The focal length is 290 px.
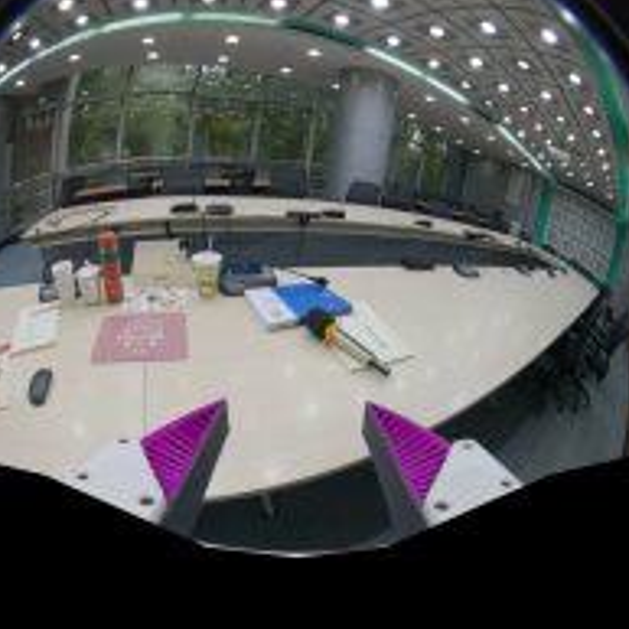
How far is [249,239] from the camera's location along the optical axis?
105.29 inches

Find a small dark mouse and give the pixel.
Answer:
(40, 386)

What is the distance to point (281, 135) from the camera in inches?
200.60

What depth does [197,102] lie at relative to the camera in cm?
388.7

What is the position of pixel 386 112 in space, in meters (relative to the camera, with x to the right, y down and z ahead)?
(1.212, -3.196, 3.609)

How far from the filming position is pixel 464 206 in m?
8.891

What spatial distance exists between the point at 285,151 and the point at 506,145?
5971 millimetres

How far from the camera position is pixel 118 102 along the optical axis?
3.027 m

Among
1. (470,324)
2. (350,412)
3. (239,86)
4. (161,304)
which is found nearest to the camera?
(350,412)

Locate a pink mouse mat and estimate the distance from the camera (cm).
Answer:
[141, 337], 64.0 cm

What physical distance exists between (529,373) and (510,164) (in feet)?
28.586

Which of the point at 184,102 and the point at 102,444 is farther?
the point at 184,102

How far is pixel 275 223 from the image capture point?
6.749 ft

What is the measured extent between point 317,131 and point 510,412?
621.1cm

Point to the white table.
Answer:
(259, 376)

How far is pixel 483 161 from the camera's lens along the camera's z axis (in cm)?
773.8

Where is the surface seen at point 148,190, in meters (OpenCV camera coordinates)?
(-1.810, -1.344, 2.520)

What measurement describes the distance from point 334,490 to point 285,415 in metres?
0.838

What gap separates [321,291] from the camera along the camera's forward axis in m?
0.972

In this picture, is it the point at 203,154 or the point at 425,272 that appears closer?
the point at 425,272
